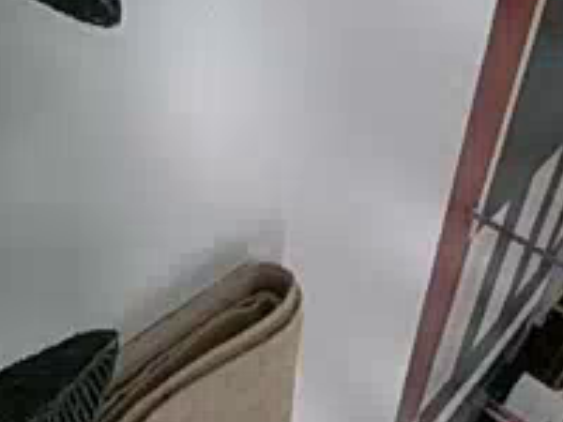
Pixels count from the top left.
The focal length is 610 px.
Would you say the surface at <550, 302> is behind the surface at <71, 26>, depth-wise, from the camera's view? yes
Would you say the surface at <533, 136> is behind the surface at <409, 220>, depth-wise, from the camera's view? yes
Would you say the surface at <108, 201> is behind the surface at <451, 369>, depth-wise, from the camera's view? no
